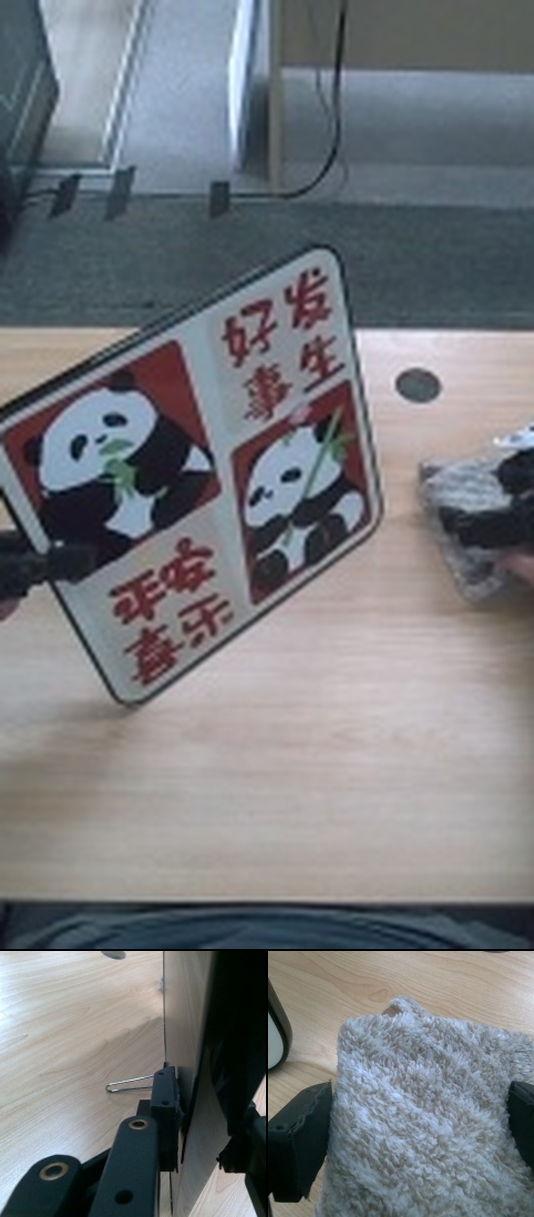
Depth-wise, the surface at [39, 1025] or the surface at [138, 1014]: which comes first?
the surface at [39, 1025]
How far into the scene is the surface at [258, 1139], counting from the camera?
6.6 cm
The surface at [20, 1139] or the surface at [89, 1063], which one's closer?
the surface at [20, 1139]
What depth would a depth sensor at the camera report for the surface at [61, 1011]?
34.5 cm
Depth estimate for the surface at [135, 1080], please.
30.5 cm
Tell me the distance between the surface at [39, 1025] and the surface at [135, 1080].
14.0 cm
